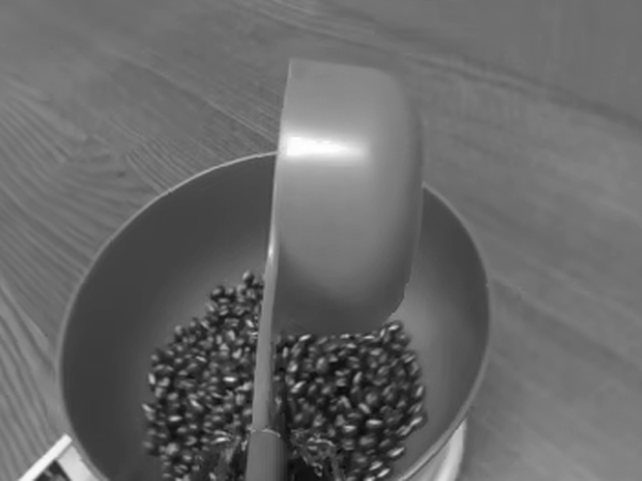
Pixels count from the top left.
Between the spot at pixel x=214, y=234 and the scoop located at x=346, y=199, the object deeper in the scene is the spot at pixel x=214, y=234.
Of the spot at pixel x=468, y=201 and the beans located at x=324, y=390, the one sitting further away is the spot at pixel x=468, y=201.
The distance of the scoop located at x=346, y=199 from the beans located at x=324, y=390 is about 6.3 in.
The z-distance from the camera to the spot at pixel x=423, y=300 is 10.7 in.
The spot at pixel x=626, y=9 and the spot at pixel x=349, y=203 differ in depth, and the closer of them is the spot at pixel x=349, y=203.
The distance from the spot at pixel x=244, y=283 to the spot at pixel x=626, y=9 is 10.9 in.
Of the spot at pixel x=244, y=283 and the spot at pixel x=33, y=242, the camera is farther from the spot at pixel x=33, y=242.
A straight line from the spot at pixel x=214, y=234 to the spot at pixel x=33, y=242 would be 8.0 in long.
